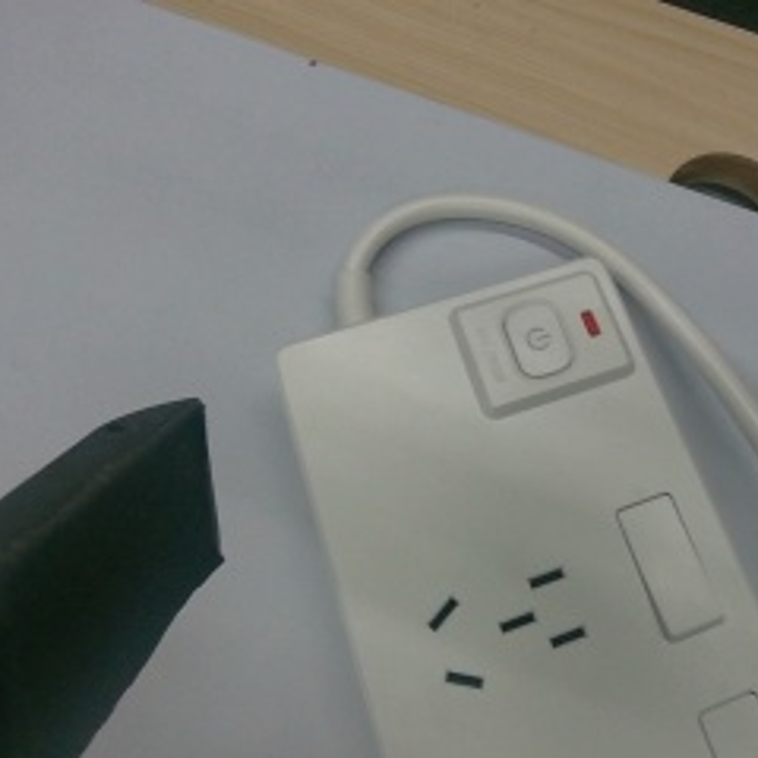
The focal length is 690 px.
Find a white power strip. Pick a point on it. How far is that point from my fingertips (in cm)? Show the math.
Where the fingertips would meet: pixel (536, 418), depth ≈ 11.2 cm
White power strip: pixel (560, 633), depth ≈ 14.1 cm
Ahead = object depth - fingertip depth = 14.1 - 11.2 = 2.9 cm
Right of the fingertips ≈ 0.7 cm
Down from the fingertips ≈ 4.6 cm
Total distance = √(ahead² + right² + down²) = √(2.9² + 0.7² + 4.6²) = 5.5 cm
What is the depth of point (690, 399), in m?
0.184
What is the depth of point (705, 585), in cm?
14.4
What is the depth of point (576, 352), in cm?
16.0
